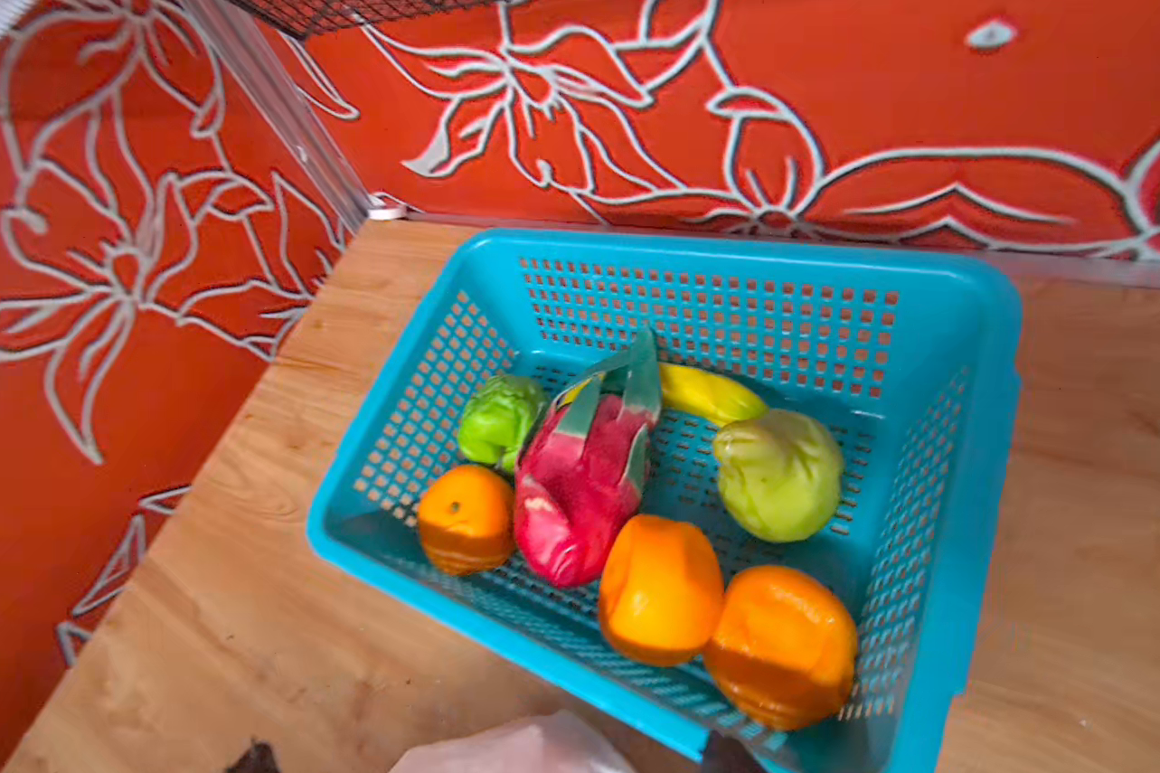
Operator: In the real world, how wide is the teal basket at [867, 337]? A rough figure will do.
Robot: 0.36 m.
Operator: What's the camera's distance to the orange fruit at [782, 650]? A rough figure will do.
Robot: 0.30 m.
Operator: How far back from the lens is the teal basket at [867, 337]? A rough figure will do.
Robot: 0.36 m.
